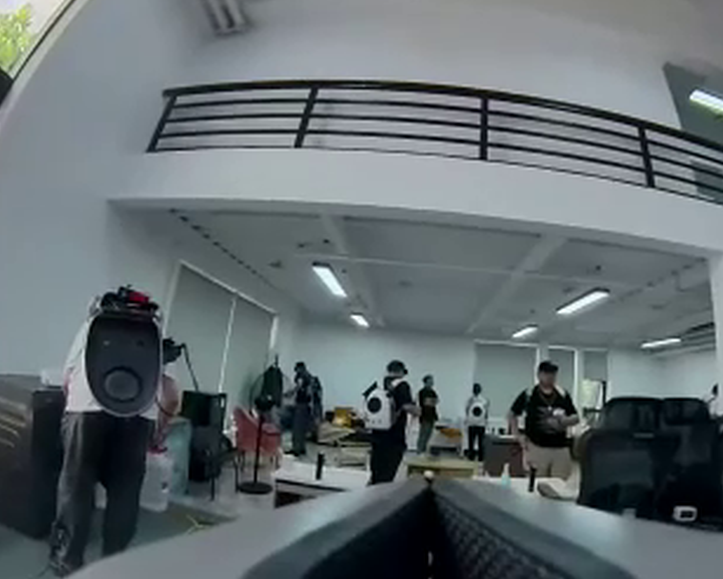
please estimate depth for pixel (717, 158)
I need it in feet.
~7.8 feet

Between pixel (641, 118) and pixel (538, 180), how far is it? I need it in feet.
~5.6 feet

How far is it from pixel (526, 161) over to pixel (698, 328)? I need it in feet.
~15.9 feet

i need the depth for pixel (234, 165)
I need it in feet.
~9.0 feet

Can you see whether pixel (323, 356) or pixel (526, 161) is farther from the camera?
pixel (323, 356)

